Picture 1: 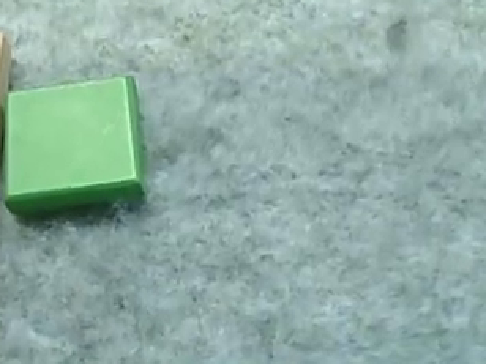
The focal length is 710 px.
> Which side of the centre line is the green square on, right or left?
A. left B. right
A
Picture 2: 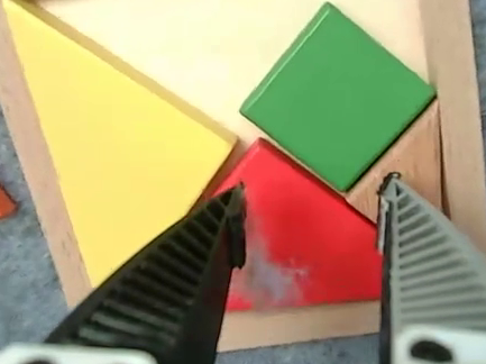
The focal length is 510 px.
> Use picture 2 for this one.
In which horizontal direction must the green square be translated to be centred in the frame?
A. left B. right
A
